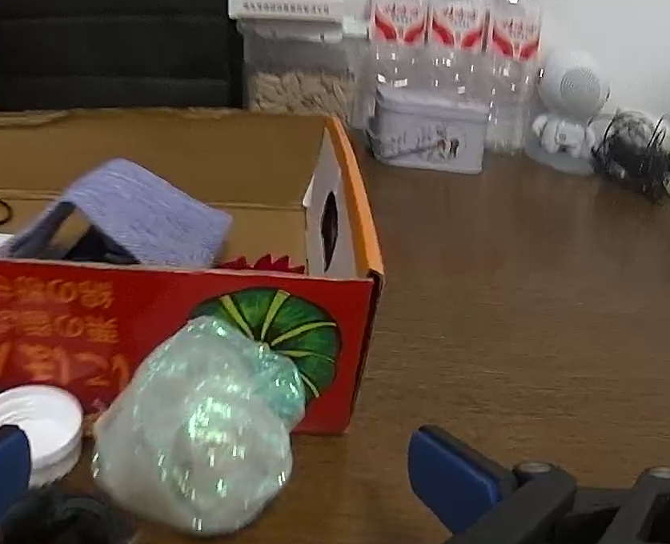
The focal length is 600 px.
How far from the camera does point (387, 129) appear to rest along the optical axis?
0.540 m

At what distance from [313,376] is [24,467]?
113 mm

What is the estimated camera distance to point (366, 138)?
0.576 m

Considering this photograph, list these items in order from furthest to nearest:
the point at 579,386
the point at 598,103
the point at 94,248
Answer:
1. the point at 598,103
2. the point at 579,386
3. the point at 94,248

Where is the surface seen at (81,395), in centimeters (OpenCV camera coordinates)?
(-9.6, 4.8, 21.0)

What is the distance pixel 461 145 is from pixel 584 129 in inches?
7.40

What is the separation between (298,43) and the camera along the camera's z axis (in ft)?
1.646

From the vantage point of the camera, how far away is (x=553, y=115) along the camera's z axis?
0.624 m

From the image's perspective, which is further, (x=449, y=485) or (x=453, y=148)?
(x=453, y=148)

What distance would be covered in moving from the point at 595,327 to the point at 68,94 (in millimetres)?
508

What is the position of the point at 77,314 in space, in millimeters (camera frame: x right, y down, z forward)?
(-88, 15, 191)

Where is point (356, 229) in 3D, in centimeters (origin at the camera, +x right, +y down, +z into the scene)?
(0.9, -1.7, 23.8)

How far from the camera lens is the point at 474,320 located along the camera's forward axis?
12.62 inches

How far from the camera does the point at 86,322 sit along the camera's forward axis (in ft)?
0.630

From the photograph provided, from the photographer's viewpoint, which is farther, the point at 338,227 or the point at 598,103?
the point at 598,103

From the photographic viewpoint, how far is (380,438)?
0.230m

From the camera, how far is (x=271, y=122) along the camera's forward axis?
38.8cm

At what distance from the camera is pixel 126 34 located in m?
0.510

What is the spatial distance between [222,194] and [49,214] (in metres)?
0.185

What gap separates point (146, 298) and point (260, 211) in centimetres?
22.7

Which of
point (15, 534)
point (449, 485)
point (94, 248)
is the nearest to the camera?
point (449, 485)

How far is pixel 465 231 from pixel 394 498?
0.262m

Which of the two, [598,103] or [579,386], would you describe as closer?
[579,386]
